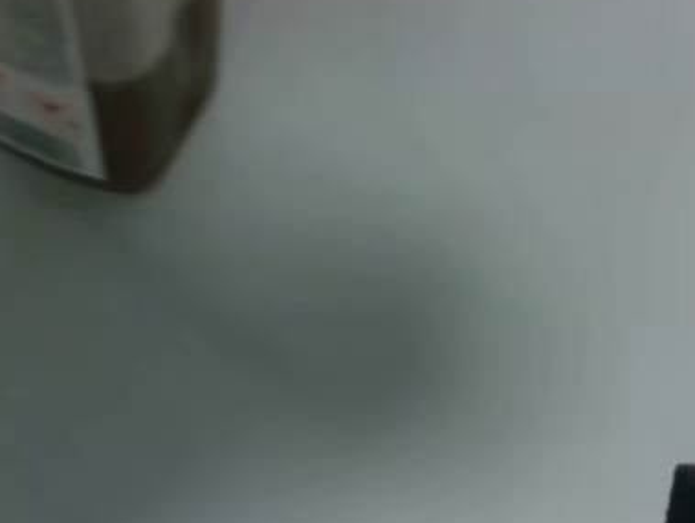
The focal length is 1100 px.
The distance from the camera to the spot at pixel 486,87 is 26.4 centimetres.
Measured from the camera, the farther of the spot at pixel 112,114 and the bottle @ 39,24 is the spot at pixel 112,114.
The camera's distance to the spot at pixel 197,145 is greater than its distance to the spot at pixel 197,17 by 4.0 centimetres.
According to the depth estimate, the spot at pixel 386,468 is 23.1 centimetres from the camera.
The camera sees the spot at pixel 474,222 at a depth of 25.2 centimetres.
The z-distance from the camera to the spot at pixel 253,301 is 24.0 centimetres.
